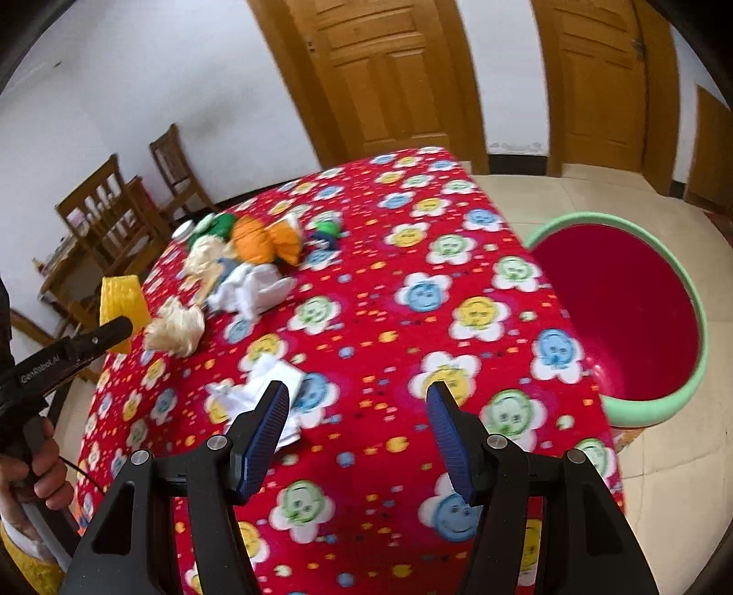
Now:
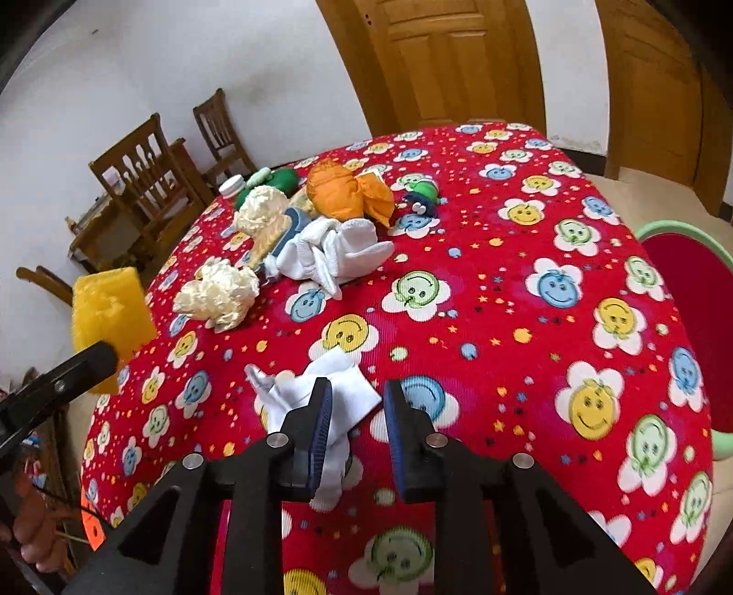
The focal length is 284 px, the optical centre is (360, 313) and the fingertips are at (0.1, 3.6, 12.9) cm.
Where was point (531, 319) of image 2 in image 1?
[396, 323]
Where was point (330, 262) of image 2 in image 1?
[248, 297]
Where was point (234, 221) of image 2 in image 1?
[185, 266]
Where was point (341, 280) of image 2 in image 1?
[262, 309]
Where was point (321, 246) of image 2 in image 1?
[242, 286]
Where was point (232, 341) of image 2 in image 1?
[189, 363]
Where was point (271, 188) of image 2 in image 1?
[212, 237]
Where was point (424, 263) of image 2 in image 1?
[320, 290]
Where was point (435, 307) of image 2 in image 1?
[326, 323]
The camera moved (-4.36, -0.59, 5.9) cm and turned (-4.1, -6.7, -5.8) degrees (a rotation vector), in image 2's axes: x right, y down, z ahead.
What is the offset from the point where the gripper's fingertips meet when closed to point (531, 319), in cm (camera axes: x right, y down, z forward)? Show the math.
Same point in image 1: (396, 323)
Lens distortion: too large to triangulate
Depth by eye ≈ 13.1 cm
Right of the camera ≈ 9.1 cm
Down from the camera ≈ 0.3 cm
Offset = (right, down, depth) - fingertips = (9.1, 0.3, 13.1) - (0.1, 3.6, 12.9) = (9.0, -3.3, 0.2) cm
Between the fingers? no
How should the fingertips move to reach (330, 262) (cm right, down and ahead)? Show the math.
Same point in image 1: (248, 297)
Lens distortion: too large to triangulate
Depth by eye ≈ 15.6 cm
Right of the camera = (x - centre x) · depth / focal length = (330 - 360) · 15.6 / 284 = -1.6 cm
Down from the camera = (y - centre y) · depth / focal length = (262 - 313) · 15.6 / 284 = -2.8 cm
Offset = (right, down, depth) - fingertips = (-1.6, -2.8, 15.6) - (0.1, 3.6, 12.9) = (-1.7, -6.4, 2.7) cm
Between the fingers? no
